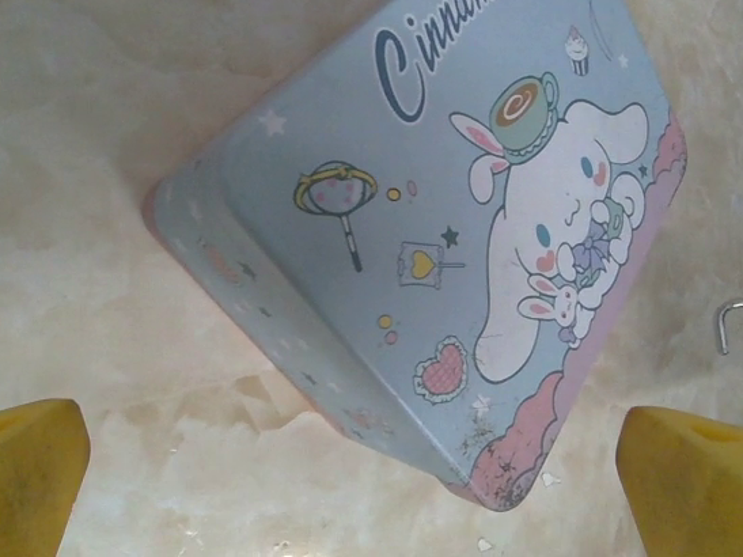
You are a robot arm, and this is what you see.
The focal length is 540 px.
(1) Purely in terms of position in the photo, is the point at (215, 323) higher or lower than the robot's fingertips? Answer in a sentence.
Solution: The point at (215, 323) is higher in the photo.
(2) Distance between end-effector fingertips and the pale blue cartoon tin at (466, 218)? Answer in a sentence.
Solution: The fingertips are 7.2 cm from the pale blue cartoon tin.
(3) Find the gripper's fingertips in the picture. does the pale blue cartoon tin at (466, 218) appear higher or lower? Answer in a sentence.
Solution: In the picture, the pale blue cartoon tin at (466, 218) appears higher than the gripper's fingertips.
